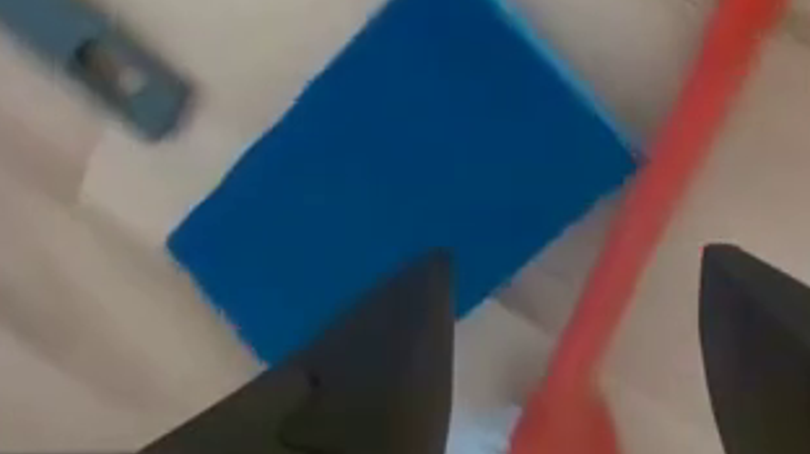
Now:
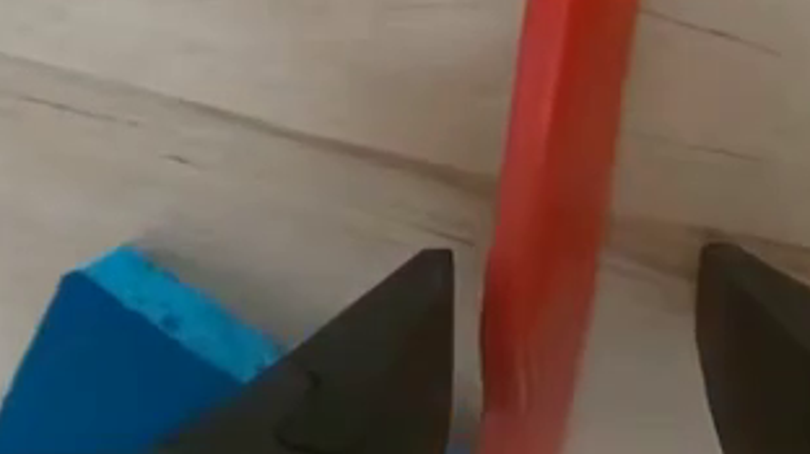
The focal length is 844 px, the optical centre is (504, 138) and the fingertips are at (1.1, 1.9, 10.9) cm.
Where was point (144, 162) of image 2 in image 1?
out of view
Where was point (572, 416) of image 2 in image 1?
[726, 126]
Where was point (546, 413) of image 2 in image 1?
[709, 121]
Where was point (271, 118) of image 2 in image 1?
out of view
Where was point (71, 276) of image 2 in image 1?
out of view
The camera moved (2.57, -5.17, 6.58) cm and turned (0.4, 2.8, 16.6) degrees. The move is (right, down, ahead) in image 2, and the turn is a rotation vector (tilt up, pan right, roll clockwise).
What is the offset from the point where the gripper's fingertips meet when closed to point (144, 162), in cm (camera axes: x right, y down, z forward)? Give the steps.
In image 1: out of view, so can't triangulate
Depth by eye ~ 12.4 cm
Right of the camera = (x - centre x) * depth / focal length = (144 - 504) * 12.4 / 844 = -5.3 cm
Down from the camera = (y - centre y) * depth / focal length = (162 - 138) * 12.4 / 844 = 0.4 cm
From the fingertips = (right, down, depth) - fingertips = (-5.3, 0.4, 12.4) - (1.1, 1.9, 10.9) = (-6.4, -1.5, 1.5) cm
Is that point where the fingertips would close? no
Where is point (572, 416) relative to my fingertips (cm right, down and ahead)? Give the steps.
In image 1: (726, 126)
Lens distortion: small
Without the rotation = (726, 126) rotated by (-0.4, -2.8, -16.6) degrees = (671, 76)
Shift in y = 76 - 416 = -340 px
Pixels from centre = 76 - 138 = -62 px
Depth = (focal length * move down - pixels from centre * move ahead) / shift = (844 * (-5.17) - (-62) * 6.58) / (-340) = (-4363.48 - (-407.96)) / (-340) = -3955.52 / (-340) = 11.6 cm
Right of the camera = (x - centre x) * depth / focal length = (572 - 504) * 11.6 / 844 = 0.9 cm
Down from the camera = (y - centre y) * depth / focal length = (416 - 138) * 11.6 / 844 = 3.8 cm
From the fingertips = (right, down, depth) - fingertips = (0.9, 3.8, 11.6) - (1.1, 1.9, 10.9) = (-0.2, 1.9, 0.7) cm
Is that point where the fingertips would close? no
